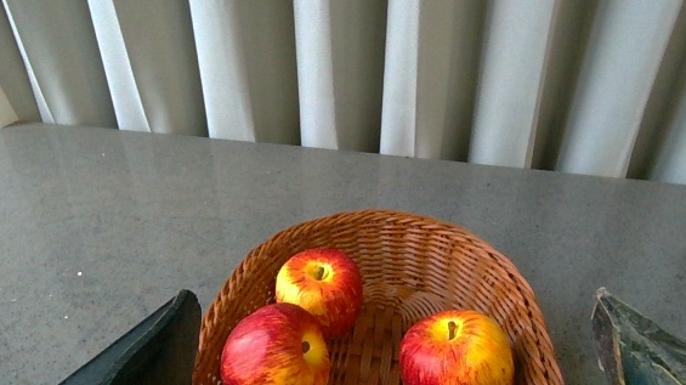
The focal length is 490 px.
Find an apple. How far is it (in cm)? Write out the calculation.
Pixel: (273, 354)
Edges: (221, 361), (329, 361)
Size in the image = 329 - 221 = 108 px
True size ≈ 7.0 cm
Distance from the camera = focal length * true size / size in the image = 490 * 7.0 / 108 = 31.8 cm
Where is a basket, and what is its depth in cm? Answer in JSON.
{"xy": [423, 265], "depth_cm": 44.4}
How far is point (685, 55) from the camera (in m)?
0.60
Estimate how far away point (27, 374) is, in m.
0.38
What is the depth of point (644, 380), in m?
0.08
